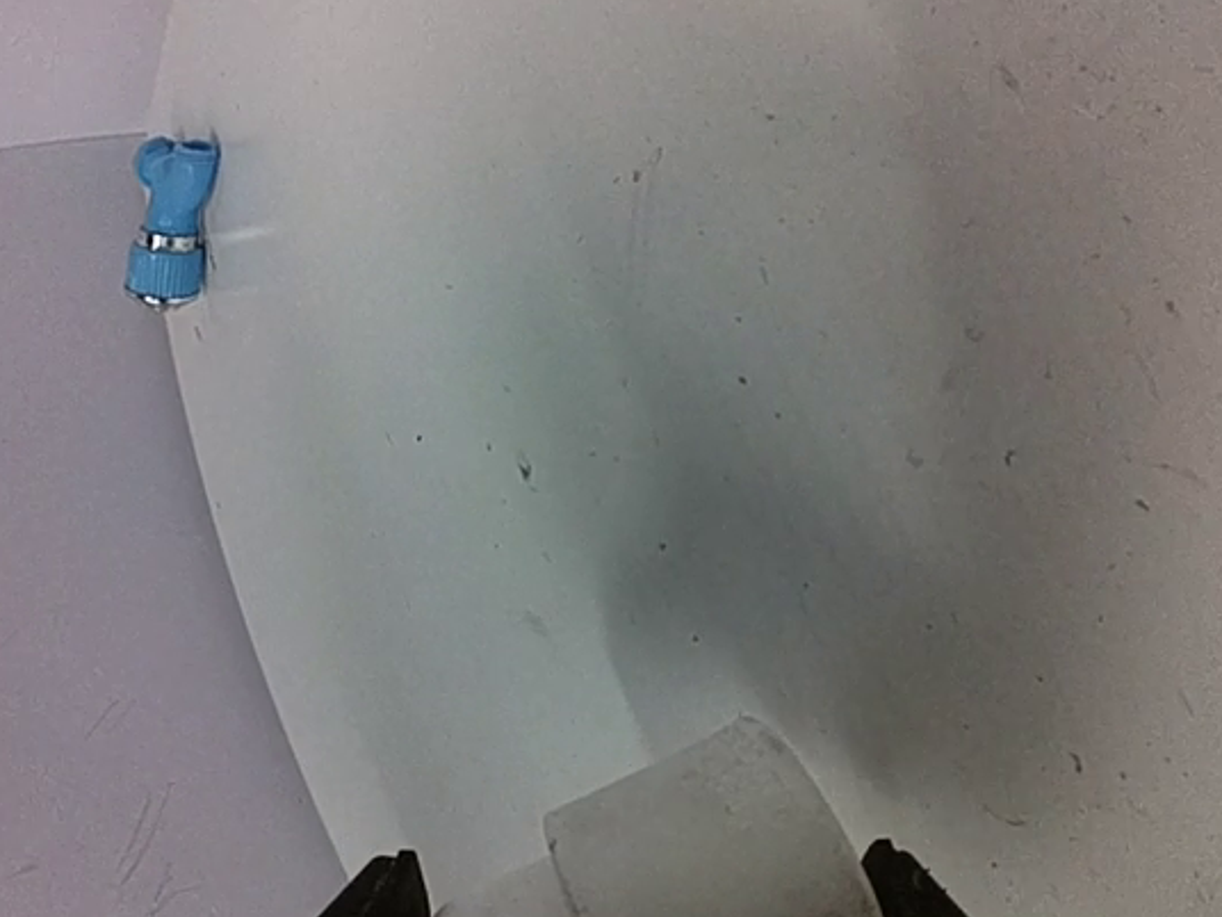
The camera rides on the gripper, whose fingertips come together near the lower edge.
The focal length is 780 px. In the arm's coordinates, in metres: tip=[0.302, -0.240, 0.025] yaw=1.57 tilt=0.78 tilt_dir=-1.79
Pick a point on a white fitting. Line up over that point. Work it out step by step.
White fitting: at (703, 899)
Spot straight below the gripper: (651, 890)
Gap right in the image ≈ 0.015 m
Gap up in the image ≈ 0.014 m
Image right, in the arm's axes = (cos(yaw), sin(yaw)) = (cos(1.57), sin(1.57)) = (0.001, 1.000)
Image up, in the arm's axes = (-sin(yaw), cos(yaw)) = (-1.000, 0.001)
Move = gap right × image right + gap up × image up = 0.015 × (0.001, 1.000) + 0.014 × (-1.000, 0.001) = (-0.014, 0.015) m
Target = tip + move = (0.302, -0.240) + (-0.014, 0.015) = (0.288, -0.225) m
Distance to move = √((-0.014)² + 0.015²) = 0.021 m
Lined up to begin with (within 0.02 m)? 0.021 ≥ 0.02, so no
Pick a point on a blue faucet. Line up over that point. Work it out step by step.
Blue faucet: at (163, 220)
Spot straight below the gripper: (651, 890)
Gap right in the image ≈ -0.322 m
Gap up in the image ≈ 0.115 m
Image right, in the arm's axes = (cos(yaw), sin(yaw)) = (cos(1.57), sin(1.57)) = (0.001, 1.000)
Image up, in the arm's axes = (-sin(yaw), cos(yaw)) = (-1.000, 0.001)
Move = gap right × image right + gap up × image up = -0.322 × (0.001, 1.000) + 0.115 × (-1.000, 0.001) = (-0.115, -0.322) m
Target = tip + move = (0.302, -0.240) + (-0.115, -0.322) = (0.187, -0.562) m
Distance to move = √((-0.115)² + (-0.322)²) = 0.342 m
Lined up to begin with (within 0.02 m)? 0.342 ≥ 0.02, so no
